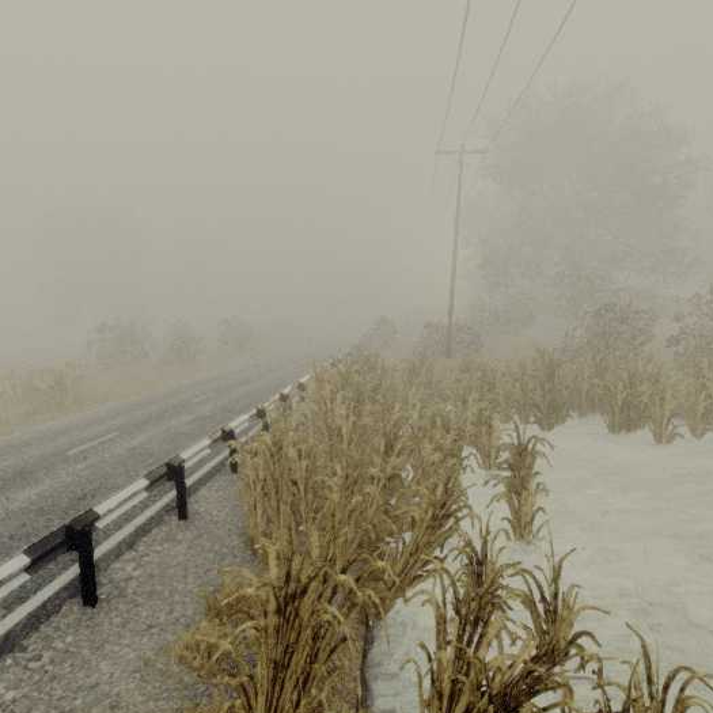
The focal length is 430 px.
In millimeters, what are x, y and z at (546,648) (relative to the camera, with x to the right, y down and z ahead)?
(1348, 2062, 3177)

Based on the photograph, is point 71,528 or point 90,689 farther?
point 71,528

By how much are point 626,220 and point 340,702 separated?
99.7 feet

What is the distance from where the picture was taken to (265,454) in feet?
20.1

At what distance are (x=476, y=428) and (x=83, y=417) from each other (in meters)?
12.7

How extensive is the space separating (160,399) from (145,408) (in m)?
1.56

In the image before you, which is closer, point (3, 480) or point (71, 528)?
point (71, 528)

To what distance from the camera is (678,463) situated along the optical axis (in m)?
9.57

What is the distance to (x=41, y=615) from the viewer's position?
4.76 meters

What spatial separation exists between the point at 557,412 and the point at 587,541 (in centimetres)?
521

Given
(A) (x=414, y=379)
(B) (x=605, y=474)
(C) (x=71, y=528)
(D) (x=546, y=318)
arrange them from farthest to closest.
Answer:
1. (D) (x=546, y=318)
2. (A) (x=414, y=379)
3. (B) (x=605, y=474)
4. (C) (x=71, y=528)

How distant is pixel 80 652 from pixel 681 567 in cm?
763

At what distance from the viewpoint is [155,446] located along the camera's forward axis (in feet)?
34.1

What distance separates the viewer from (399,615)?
5269 mm

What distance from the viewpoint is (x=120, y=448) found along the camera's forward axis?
1025 cm

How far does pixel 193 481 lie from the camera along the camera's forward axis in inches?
325

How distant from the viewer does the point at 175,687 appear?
3.86 m

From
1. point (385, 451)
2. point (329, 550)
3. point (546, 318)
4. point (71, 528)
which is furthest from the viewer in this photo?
point (546, 318)

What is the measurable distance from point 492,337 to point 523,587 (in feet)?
106

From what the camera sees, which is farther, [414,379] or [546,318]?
[546,318]
